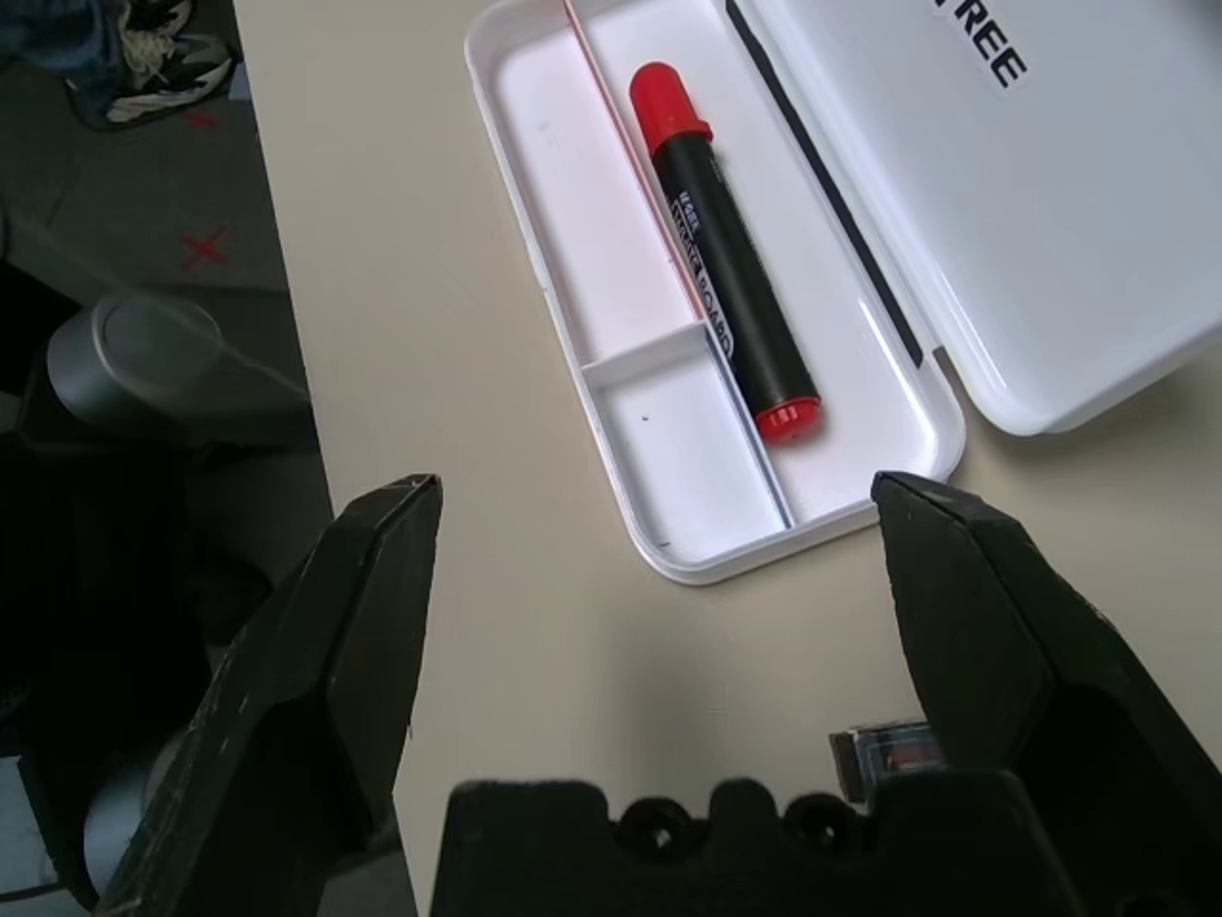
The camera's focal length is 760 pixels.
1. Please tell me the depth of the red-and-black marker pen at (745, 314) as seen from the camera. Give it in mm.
Its depth is about 199 mm.
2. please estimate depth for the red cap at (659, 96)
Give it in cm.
It's roughly 22.6 cm from the lens.
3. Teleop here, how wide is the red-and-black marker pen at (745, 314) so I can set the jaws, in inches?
roughly 0.7 in
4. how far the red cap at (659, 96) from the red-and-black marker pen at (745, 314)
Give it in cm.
Approximately 7.8 cm.
